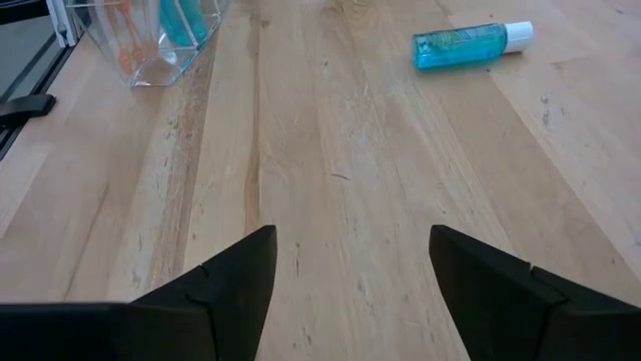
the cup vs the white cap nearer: white cap
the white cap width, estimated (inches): 0.8
